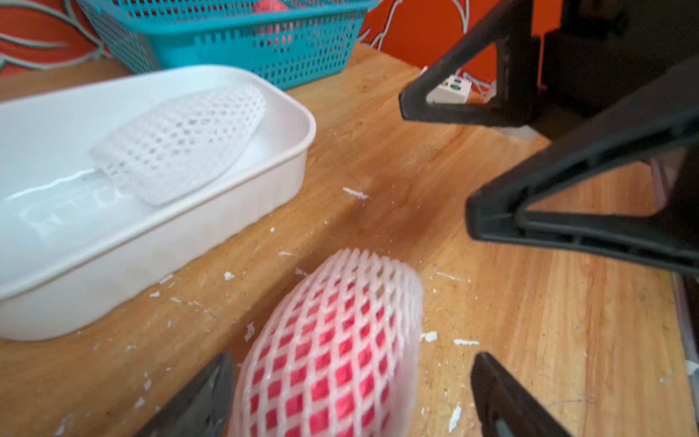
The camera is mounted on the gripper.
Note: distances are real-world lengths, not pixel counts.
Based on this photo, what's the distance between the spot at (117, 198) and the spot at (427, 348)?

27.2cm

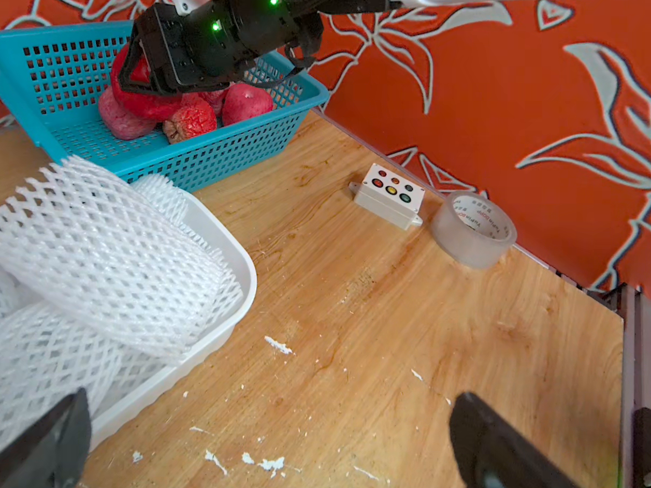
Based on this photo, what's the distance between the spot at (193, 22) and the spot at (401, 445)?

37.2cm

